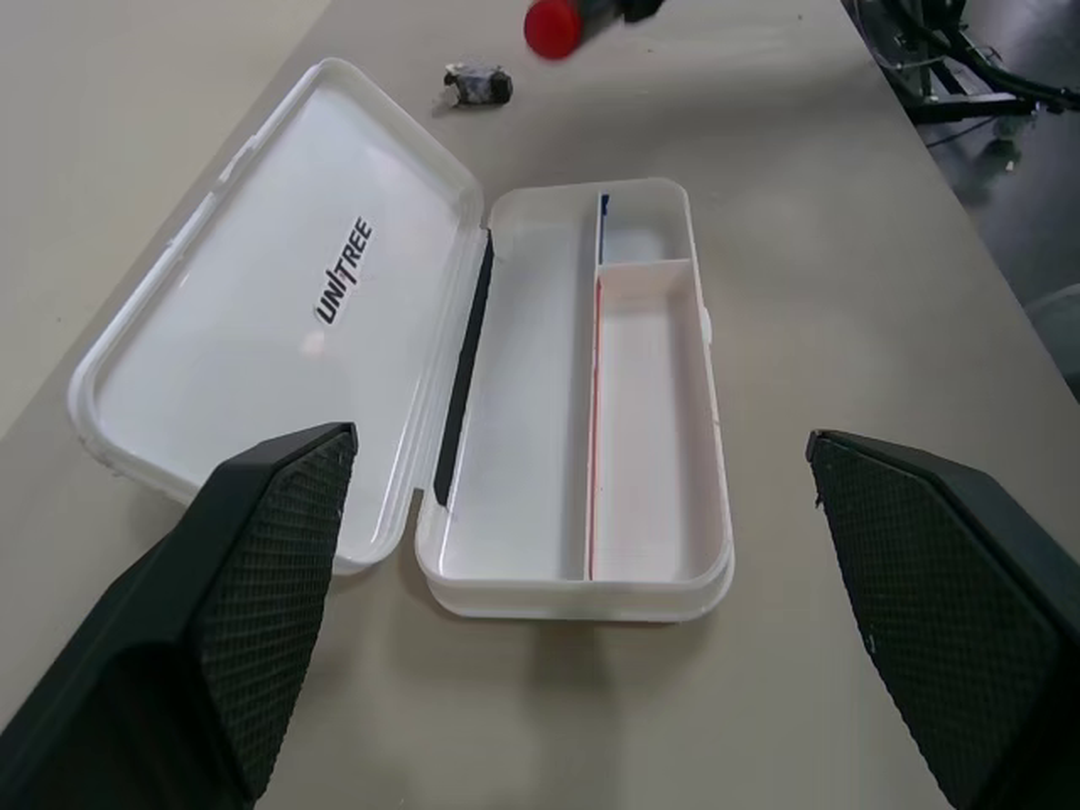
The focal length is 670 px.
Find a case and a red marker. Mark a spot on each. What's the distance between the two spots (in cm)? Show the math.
Case: at (574, 508), depth ~ 20.2 cm
Red marker: at (561, 26), depth ~ 24.6 cm
Offset across the image ~ 17.4 cm
Depth offset = 24.6 - 20.2 = 4.4 cm
Straight-line distance = sqrt(offset across the image**2 + depth offset**2) = sqrt(17.4**2 + 4.4**2) = 17.9 cm
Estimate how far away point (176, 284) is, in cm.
17.6
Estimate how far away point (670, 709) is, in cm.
16.2
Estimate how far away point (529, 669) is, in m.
0.17
